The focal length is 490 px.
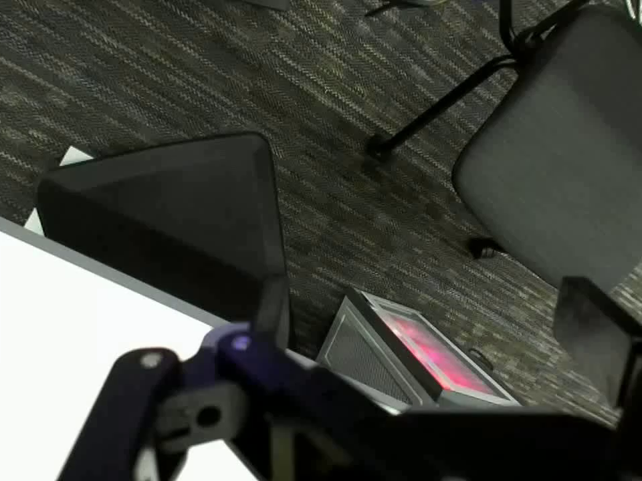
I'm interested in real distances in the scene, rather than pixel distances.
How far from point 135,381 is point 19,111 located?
3.765 feet

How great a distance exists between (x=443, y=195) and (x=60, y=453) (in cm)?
112.7

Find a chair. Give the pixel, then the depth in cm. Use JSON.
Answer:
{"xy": [579, 147], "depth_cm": 86.0}

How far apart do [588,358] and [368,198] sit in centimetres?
116.7

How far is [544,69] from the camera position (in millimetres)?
806

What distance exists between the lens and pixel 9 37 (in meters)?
0.999

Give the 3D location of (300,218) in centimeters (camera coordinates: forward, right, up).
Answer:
(126.0, -5.2, 5.6)

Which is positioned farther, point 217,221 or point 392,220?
point 392,220

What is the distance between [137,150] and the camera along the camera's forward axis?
107.7 cm

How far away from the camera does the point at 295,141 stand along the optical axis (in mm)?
1206

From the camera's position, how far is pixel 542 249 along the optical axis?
89.6 centimetres

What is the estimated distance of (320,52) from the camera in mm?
1165

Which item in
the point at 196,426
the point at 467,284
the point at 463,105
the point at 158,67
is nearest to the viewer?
the point at 196,426

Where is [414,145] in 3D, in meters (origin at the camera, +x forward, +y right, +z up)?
(1.292, 0.247, 0.253)

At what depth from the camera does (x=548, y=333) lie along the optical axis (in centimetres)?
159.7

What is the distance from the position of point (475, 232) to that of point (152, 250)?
88.4cm

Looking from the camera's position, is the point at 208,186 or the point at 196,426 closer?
the point at 196,426

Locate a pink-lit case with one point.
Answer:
[426,347]

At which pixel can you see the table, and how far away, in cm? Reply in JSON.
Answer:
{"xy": [5, 301], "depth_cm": 38.8}

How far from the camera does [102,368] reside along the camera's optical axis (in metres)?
0.421
